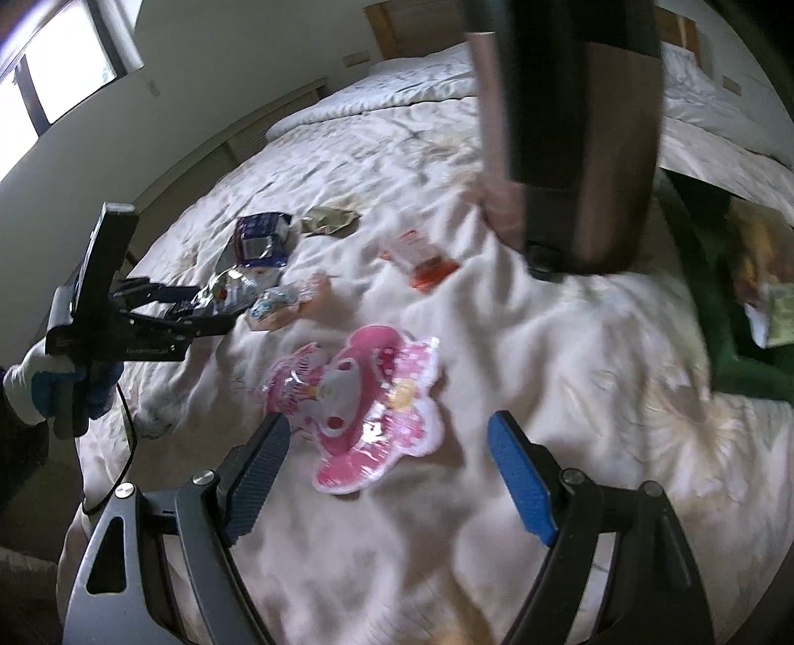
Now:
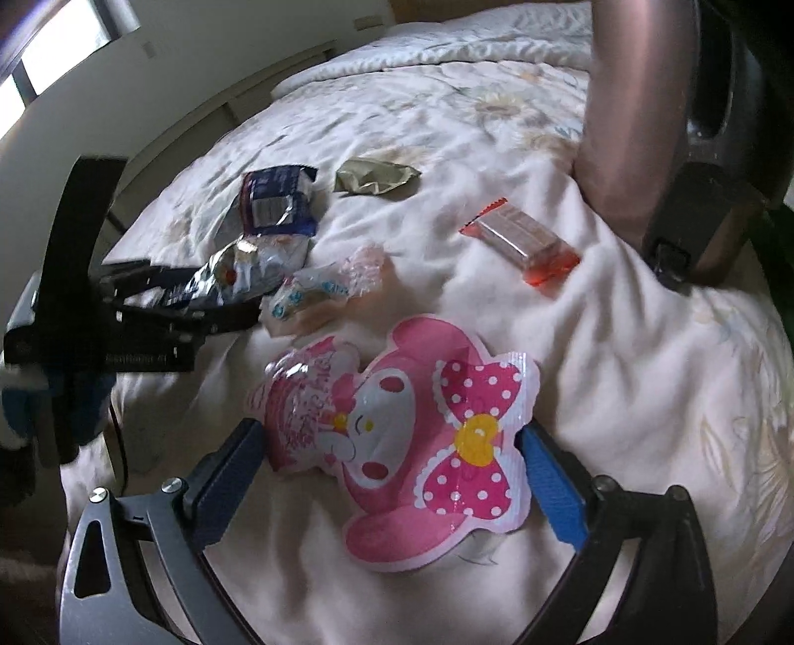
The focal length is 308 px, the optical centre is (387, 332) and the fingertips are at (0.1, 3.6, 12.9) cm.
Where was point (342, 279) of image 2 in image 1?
[295, 292]
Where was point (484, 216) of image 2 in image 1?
[394, 244]
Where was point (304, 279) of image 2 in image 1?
[272, 293]
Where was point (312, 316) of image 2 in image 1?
[279, 318]
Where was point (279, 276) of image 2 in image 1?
[255, 294]
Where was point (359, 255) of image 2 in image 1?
[309, 277]
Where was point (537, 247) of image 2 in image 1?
[419, 262]
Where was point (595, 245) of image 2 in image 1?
[476, 255]
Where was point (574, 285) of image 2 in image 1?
[446, 285]
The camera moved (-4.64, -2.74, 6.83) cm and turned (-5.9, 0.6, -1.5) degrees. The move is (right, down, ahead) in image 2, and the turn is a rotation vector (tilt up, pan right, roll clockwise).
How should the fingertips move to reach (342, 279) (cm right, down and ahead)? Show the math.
In image 1: (295, 292)
Lens distortion: too large to triangulate
Estimated depth: about 13.7 cm
Right of the camera = (x - centre x) * depth / focal length = (342 - 387) * 13.7 / 308 = -2.0 cm
Down from the camera = (y - centre y) * depth / focal length = (279 - 332) * 13.7 / 308 = -2.4 cm
Offset = (right, down, depth) - fingertips = (-2.0, -2.4, 13.7) - (0.1, 3.6, 12.9) = (-2.1, -6.0, 0.8) cm
Between the fingers? no
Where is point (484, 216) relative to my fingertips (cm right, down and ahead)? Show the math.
In image 1: (394, 244)
Lens distortion: too large to triangulate
Estimated depth: about 14.7 cm
Right of the camera: about 5.0 cm
Down from the camera: about -6.1 cm
Offset = (right, down, depth) - fingertips = (5.0, -6.1, 14.7) - (0.1, 3.6, 12.9) = (4.9, -9.7, 1.8) cm
Between the fingers? no
